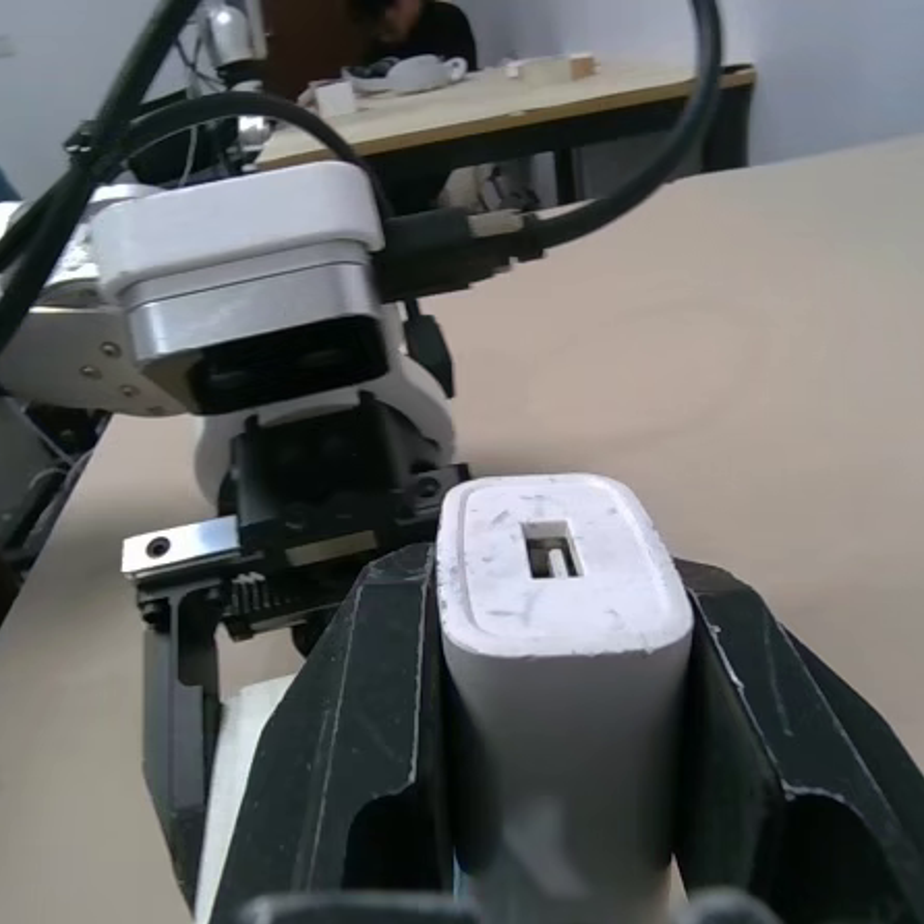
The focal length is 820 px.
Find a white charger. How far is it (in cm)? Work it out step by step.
Pixel: (564, 612)
Opposite edges: (458, 722), (678, 722)
Apparent span = 678 − 458 = 220 px
Physical span ≈ 1.9 cm
Depth = focal length × physical span ÷ apparent span = 820 × 1.9 ÷ 220 = 7.1 cm
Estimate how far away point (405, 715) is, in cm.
6.2
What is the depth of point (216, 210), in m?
0.134
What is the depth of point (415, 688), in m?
0.065
